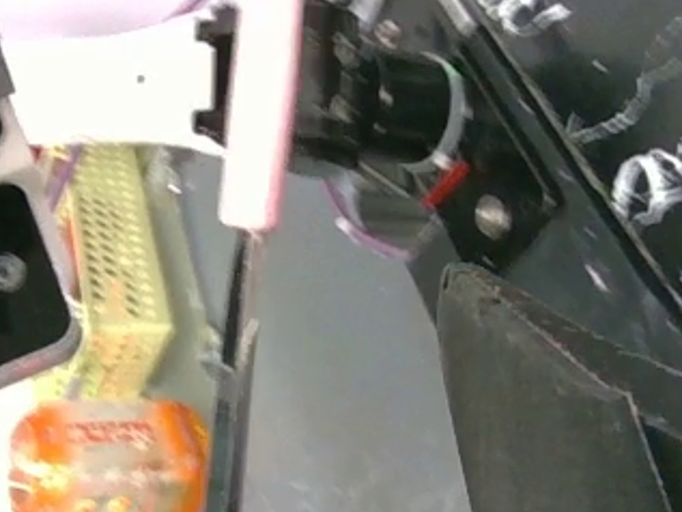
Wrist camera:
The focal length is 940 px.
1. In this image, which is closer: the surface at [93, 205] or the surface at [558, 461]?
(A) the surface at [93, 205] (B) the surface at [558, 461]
(B) the surface at [558, 461]
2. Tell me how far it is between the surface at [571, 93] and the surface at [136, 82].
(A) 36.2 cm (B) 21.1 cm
(B) 21.1 cm
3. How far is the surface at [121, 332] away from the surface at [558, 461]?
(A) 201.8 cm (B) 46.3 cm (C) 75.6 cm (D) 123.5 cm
(C) 75.6 cm
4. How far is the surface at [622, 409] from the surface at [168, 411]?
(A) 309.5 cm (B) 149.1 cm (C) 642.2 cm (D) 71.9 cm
(D) 71.9 cm
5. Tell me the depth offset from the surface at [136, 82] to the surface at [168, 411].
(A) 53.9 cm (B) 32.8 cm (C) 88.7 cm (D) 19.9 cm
(B) 32.8 cm
